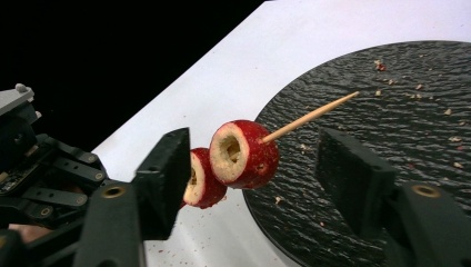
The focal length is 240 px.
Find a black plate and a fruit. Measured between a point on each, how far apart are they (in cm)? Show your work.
Black plate: at (398, 121), depth ≈ 18.2 cm
Fruit: at (244, 158), depth ≈ 10.8 cm
Offset across the image ≈ 12.1 cm
Depth offset = 18.2 − 10.8 = 7.4 cm
Total distance = √(offset across the image² + depth offset²) = √(12.1² + 7.4²) = 14.2 cm
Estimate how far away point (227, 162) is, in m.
0.117
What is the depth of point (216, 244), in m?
0.206
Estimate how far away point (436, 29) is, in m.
0.236
